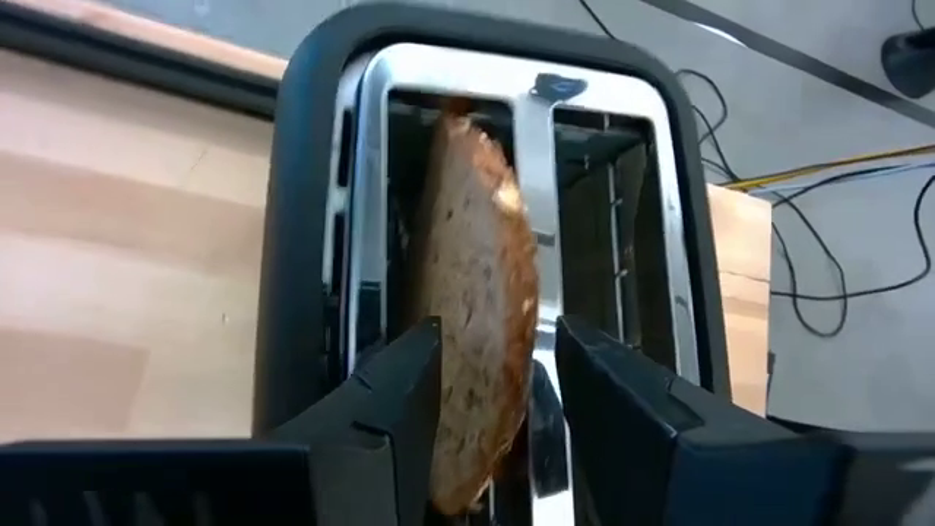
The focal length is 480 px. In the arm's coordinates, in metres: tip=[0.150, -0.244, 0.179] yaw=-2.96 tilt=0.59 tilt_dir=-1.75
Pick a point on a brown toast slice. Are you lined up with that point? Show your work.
Brown toast slice: at (475, 278)
Spot straight below the gripper: (509, 343)
Gap right in the picture ≈ -0.006 m
Gap up in the picture ≈ 0.015 m
Picture right, in the arm's axes = (cos(yaw), sin(yaw)) = (cos(-2.96), sin(-2.96)) = (-0.984, -0.181)
Picture up, in the arm's axes = (-sin(yaw), cos(yaw)) = (0.181, -0.984)
Move = gap right · picture right + gap up · picture up = -0.006 · (-0.984, -0.181) + 0.015 · (0.181, -0.984) = (0.009, -0.014) m
Goal = tip + move = (0.150, -0.244) + (0.009, -0.014) = (0.159, -0.258) m
Length of the move = √(0.009² + (-0.014)²) = 0.017 m
Lined up (within 0.02 m)? 0.017 < 0.02, so yes
